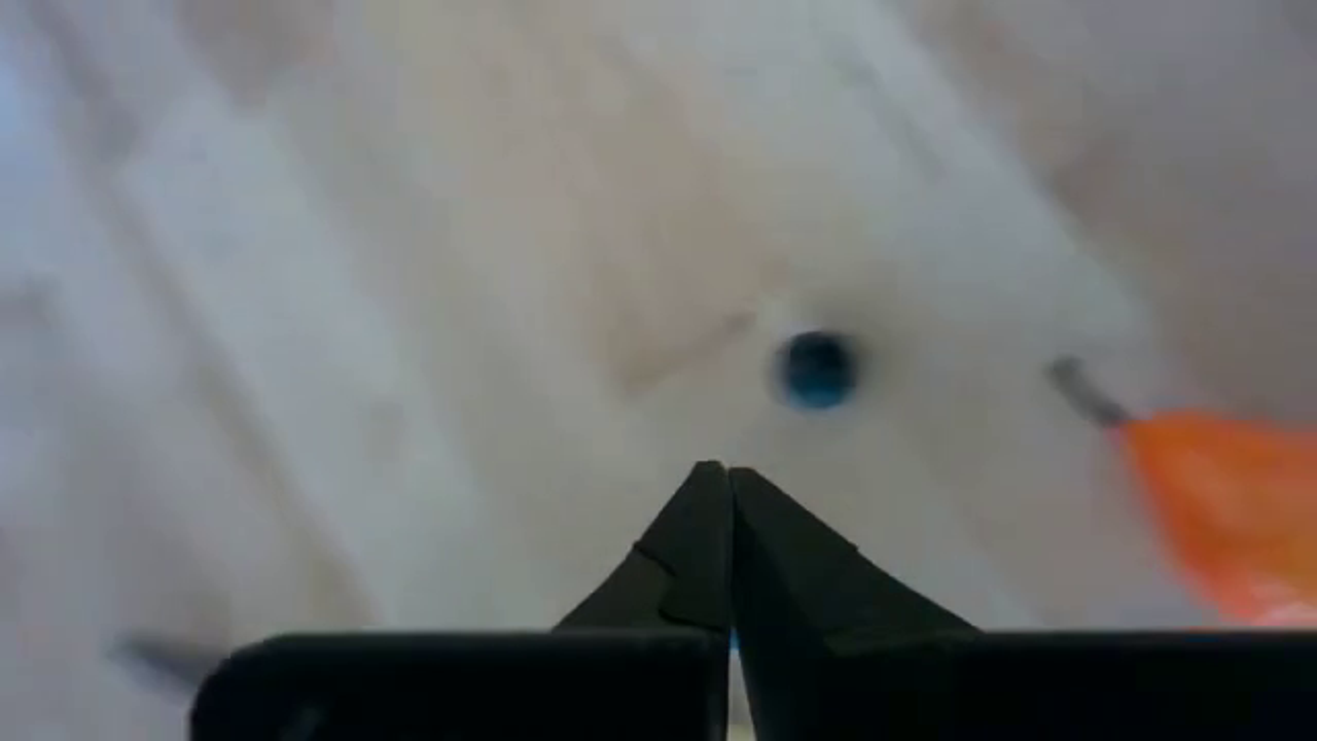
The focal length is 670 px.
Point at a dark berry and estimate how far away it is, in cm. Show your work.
Location: (817, 369)
Edges: (776, 370), (859, 370)
Span in the image = 859 - 776 = 83 px
Actual span: about 1.6 cm
Depth = focal length * actual span / span in the image = 670 * 1.6 / 83 = 12.9 cm
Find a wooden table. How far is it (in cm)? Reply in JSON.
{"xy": [412, 309], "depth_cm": 16.0}
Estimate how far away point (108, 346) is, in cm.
19.1
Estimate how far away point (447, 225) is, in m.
0.157
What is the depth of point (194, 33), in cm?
18.0
